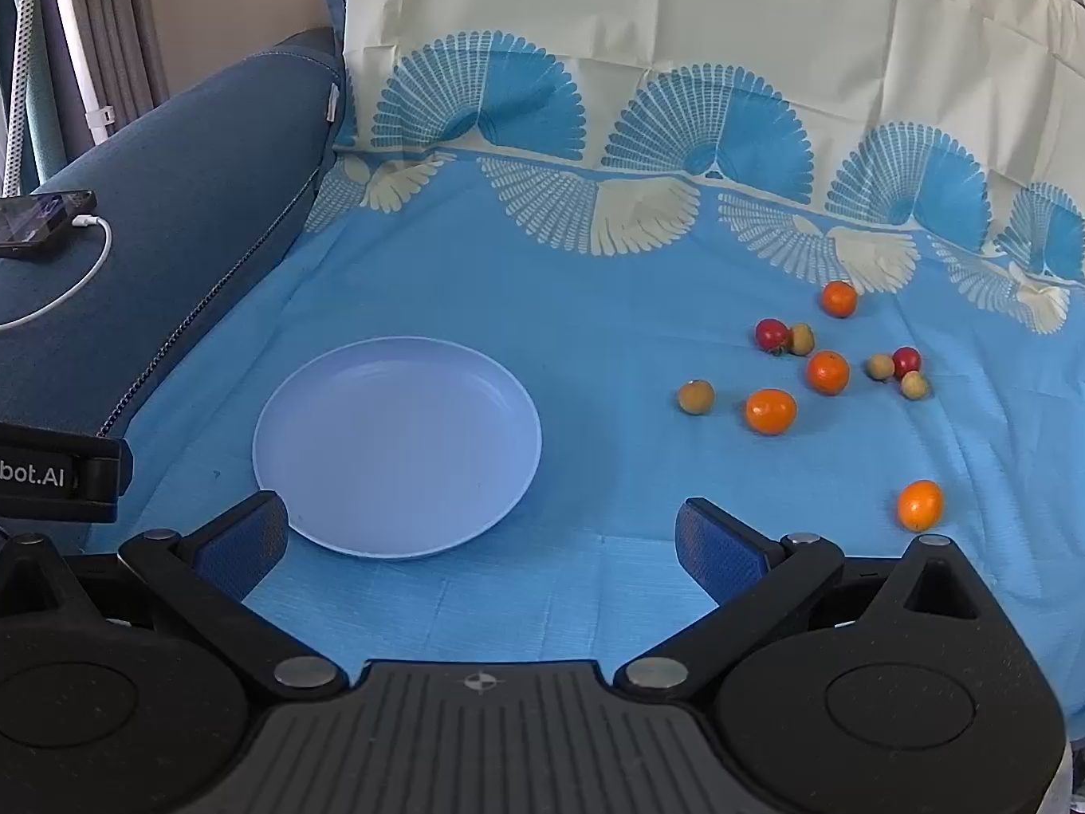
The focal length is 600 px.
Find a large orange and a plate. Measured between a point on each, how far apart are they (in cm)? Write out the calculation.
Large orange: pixel (827, 373), depth ≈ 43.7 cm
Plate: pixel (398, 445), depth ≈ 40.8 cm
Difference across the image ≈ 34.8 cm
Depth difference = 43.7 - 40.8 = 2.9 cm
Distance = √(difference across the image² + depth difference²) = √(34.8² + 2.9²) = 34.9 cm
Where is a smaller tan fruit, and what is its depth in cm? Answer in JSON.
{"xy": [694, 398], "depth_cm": 43.0}
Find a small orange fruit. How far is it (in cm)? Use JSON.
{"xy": [769, 409], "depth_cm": 40.8}
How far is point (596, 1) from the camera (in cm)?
59.8
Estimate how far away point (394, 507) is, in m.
0.370
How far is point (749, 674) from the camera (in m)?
0.054
